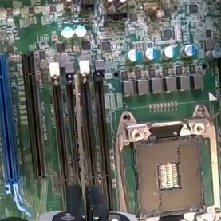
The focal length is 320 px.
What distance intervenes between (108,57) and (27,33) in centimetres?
6.3

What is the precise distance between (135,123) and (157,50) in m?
0.057

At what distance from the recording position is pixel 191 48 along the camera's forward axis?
0.239 meters

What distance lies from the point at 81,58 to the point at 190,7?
9.1 centimetres

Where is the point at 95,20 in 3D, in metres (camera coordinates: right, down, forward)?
(-0.012, -0.066, 0.233)

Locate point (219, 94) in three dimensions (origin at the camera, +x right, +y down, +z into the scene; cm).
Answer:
(8.2, -1.2, 25.4)

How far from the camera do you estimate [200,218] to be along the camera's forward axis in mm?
251

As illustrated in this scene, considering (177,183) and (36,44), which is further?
(177,183)

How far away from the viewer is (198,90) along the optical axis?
0.250 m

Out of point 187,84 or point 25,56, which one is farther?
point 187,84

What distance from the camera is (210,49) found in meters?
0.250

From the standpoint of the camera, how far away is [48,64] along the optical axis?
0.750 ft

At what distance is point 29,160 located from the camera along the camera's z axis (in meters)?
0.230

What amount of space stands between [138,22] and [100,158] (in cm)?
10.5

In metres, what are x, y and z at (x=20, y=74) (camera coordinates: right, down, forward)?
(-0.067, -0.027, 0.225)

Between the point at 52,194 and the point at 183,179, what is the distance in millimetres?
101

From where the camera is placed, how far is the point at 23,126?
0.747 ft

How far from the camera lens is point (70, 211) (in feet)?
0.386

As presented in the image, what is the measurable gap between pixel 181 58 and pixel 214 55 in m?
0.022

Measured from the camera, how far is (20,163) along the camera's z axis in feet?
0.750
